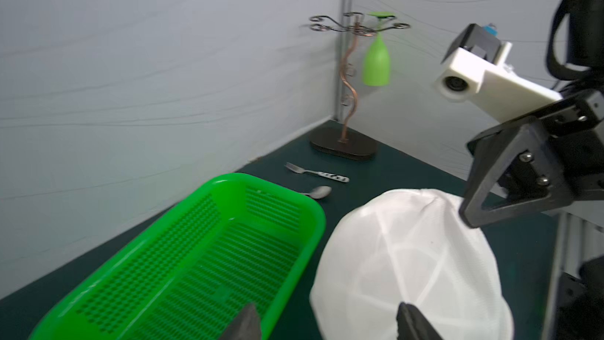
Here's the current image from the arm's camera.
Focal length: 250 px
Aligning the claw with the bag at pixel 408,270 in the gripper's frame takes 2.1 inches to the right and 1.7 inches down.
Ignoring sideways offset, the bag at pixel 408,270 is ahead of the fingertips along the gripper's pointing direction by 2.5 inches.
